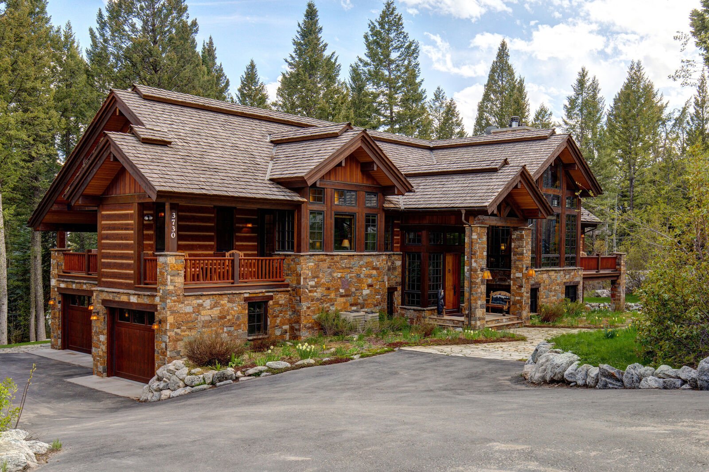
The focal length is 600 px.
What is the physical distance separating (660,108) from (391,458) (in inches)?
2051

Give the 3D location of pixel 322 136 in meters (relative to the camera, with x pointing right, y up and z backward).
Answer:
(-1.12, 3.48, -21.05)

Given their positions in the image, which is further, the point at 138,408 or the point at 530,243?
the point at 530,243

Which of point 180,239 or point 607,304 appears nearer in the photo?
point 180,239

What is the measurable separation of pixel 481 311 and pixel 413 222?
14.2 ft

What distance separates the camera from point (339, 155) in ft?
64.8

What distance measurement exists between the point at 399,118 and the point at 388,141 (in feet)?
67.5

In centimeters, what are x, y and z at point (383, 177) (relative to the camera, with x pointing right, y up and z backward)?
(102, 210, -2153)

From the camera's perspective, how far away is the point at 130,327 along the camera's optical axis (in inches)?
711

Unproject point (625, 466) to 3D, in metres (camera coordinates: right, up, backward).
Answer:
(3.02, -2.57, -6.72)

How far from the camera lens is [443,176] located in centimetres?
2378

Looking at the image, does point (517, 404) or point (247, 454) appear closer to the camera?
point (247, 454)

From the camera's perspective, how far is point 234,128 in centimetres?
2194

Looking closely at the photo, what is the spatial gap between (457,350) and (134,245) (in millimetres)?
9839

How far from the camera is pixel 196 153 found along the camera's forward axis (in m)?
18.7

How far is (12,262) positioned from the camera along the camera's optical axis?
38031mm

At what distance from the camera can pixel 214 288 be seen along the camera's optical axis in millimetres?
17375

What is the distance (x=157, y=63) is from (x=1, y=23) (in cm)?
909

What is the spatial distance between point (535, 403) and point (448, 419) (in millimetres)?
1917

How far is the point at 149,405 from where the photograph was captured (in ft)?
47.3

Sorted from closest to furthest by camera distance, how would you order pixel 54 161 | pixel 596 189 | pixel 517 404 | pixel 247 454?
pixel 247 454 → pixel 517 404 → pixel 596 189 → pixel 54 161

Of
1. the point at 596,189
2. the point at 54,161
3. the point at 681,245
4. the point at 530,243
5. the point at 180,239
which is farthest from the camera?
the point at 54,161

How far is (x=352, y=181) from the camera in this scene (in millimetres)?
20984
